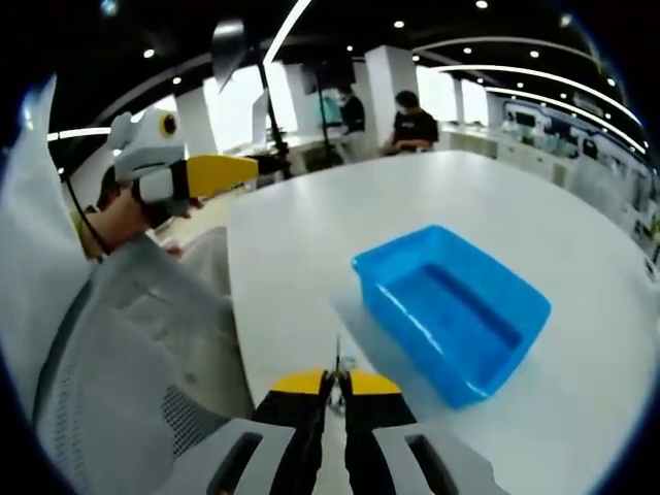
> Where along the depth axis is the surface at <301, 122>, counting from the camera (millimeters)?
Looks like 3380 millimeters.
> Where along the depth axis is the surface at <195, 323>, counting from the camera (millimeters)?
Looks like 197 millimeters.
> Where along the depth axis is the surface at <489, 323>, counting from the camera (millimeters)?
Looks like 175 millimeters.
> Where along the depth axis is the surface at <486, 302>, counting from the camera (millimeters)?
Looks like 187 millimeters.
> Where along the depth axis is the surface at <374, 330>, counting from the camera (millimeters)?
Looks like 203 millimeters.
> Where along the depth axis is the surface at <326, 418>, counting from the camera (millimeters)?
Looks like 140 millimeters.
